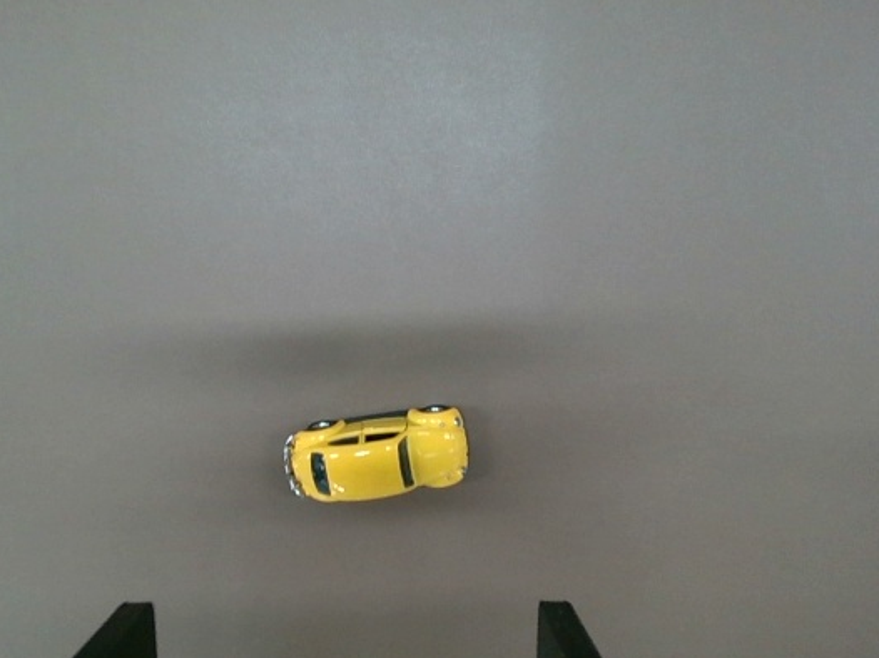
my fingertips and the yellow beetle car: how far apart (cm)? 20.4cm.
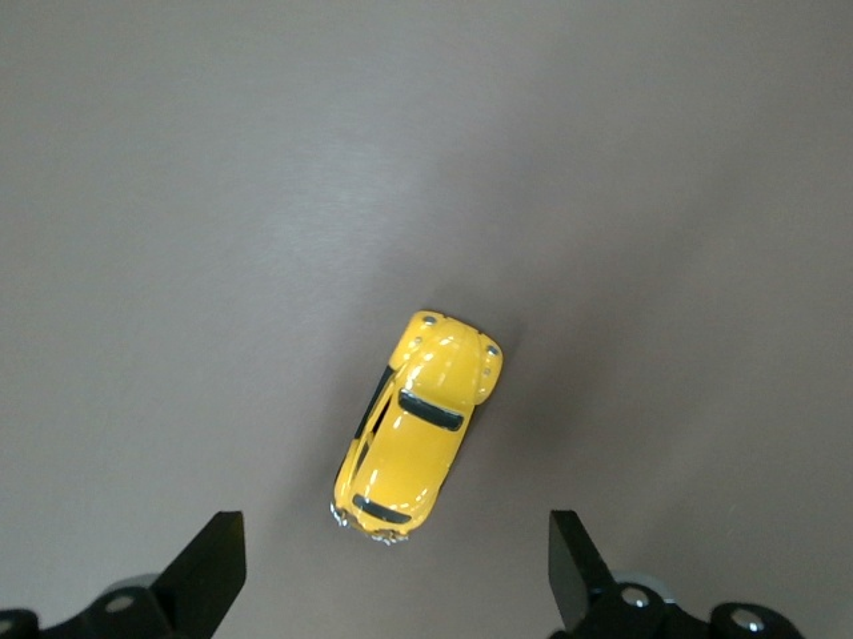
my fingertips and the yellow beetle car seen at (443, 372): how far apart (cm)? 7.0cm.
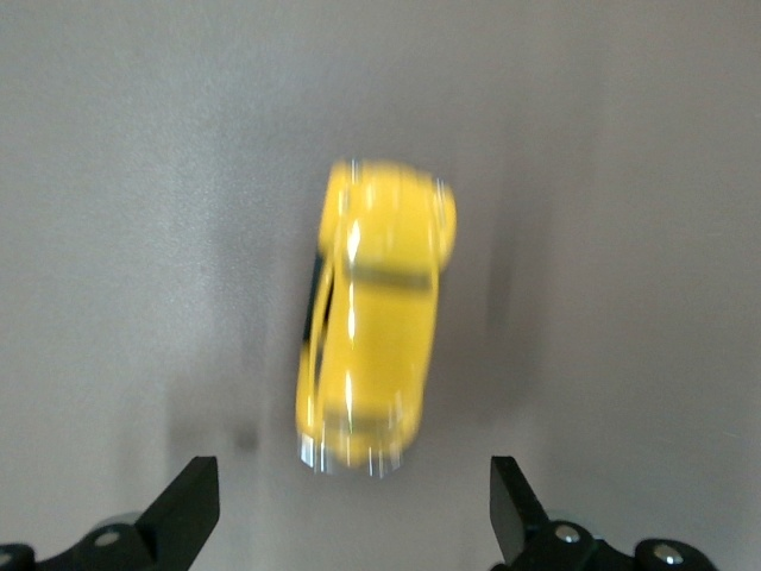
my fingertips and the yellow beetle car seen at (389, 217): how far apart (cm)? 8.9cm.
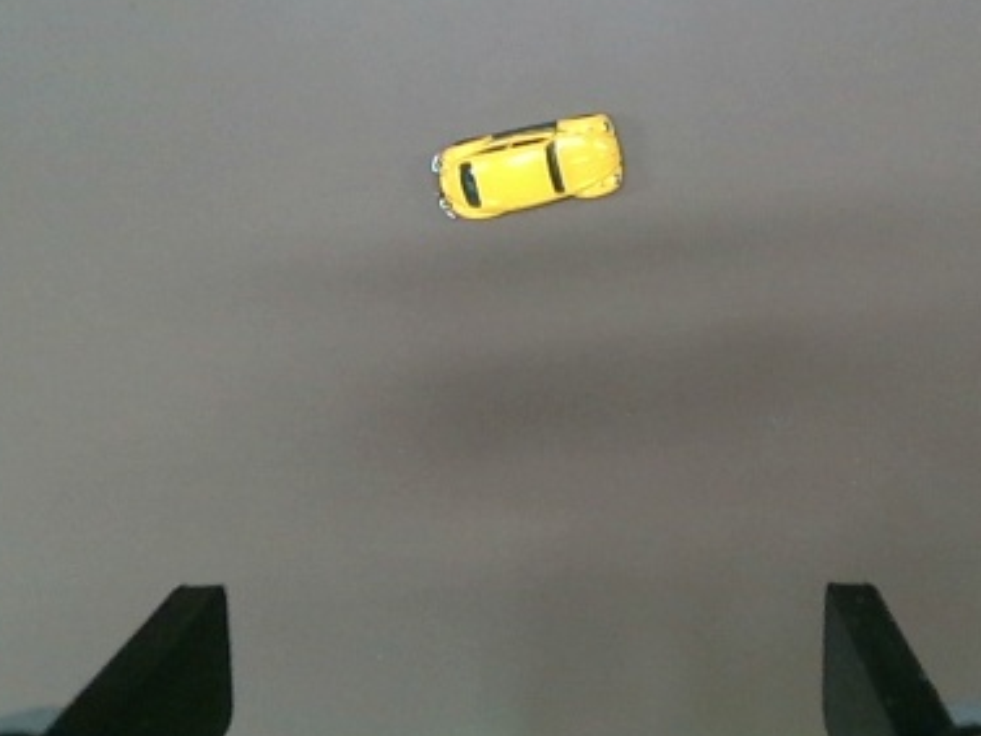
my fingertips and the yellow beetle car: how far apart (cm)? 41.8cm.
